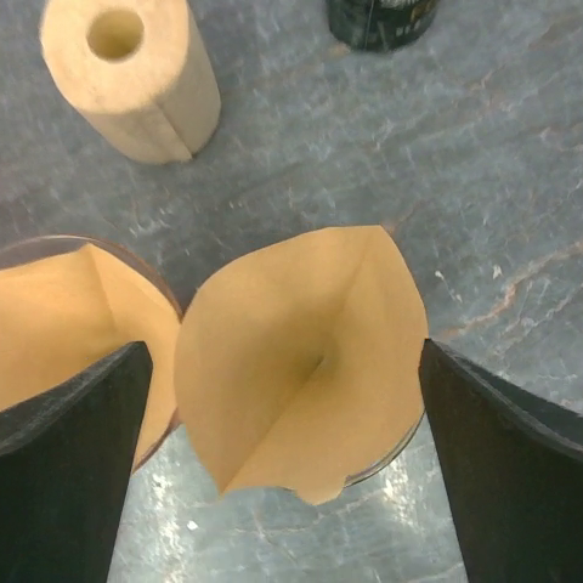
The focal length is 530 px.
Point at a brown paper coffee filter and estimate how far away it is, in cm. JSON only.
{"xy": [305, 324], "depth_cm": 26.8}
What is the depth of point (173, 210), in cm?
45.5
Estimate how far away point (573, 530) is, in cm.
7.1
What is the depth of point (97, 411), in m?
0.11
